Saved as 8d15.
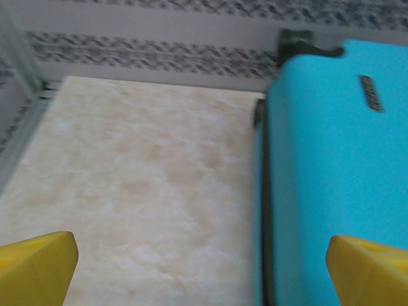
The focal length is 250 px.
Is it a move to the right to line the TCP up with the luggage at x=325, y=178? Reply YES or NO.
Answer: YES.
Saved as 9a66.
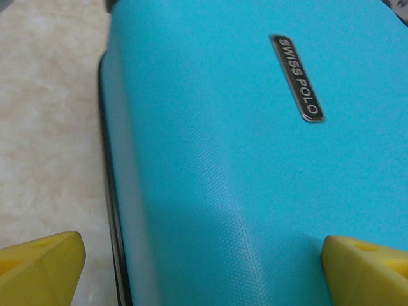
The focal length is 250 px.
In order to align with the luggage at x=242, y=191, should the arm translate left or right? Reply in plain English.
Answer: Right.
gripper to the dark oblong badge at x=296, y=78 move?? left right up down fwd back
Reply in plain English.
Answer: That's 53 mm to the right, 49 mm up and 76 mm forward.
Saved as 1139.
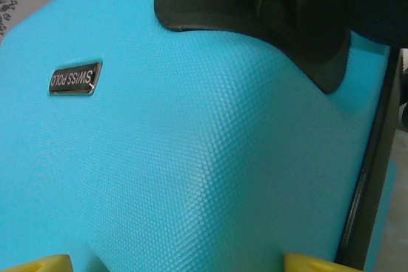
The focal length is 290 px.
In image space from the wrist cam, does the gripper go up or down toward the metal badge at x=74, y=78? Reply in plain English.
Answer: The answer is up.
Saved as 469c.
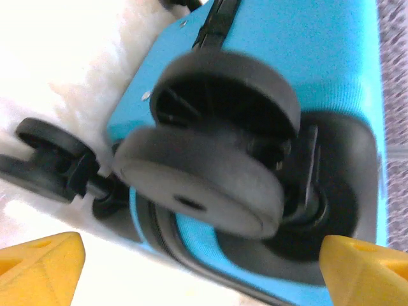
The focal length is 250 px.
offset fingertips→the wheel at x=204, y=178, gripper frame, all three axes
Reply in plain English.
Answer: 0 mm to the right, 39 mm up and 15 mm back from the fingertips.
